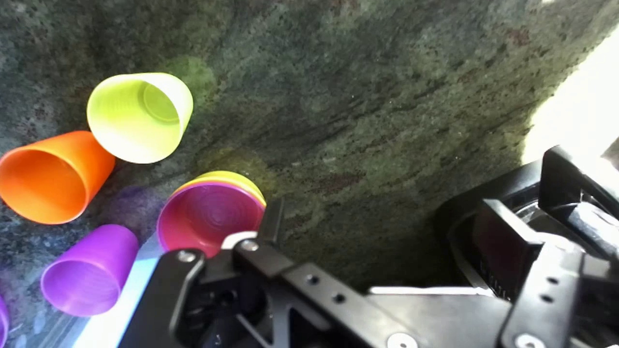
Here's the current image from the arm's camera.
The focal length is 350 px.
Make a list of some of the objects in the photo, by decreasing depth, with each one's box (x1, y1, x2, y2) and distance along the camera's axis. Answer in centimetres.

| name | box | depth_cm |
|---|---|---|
| purple cup | [0, 297, 9, 348] | 45.1 |
| purple cup | [41, 224, 139, 317] | 38.7 |
| yellow cup | [173, 171, 266, 205] | 38.0 |
| lime green cup | [87, 72, 193, 163] | 36.8 |
| orange cup | [0, 131, 115, 224] | 36.5 |

